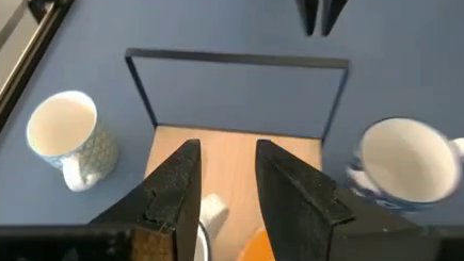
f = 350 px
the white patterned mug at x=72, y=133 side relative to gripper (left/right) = left
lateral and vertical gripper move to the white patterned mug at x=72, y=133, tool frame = 16.1 cm to the left, then 13.1 cm down
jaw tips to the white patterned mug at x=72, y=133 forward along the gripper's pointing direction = 27.6 cm
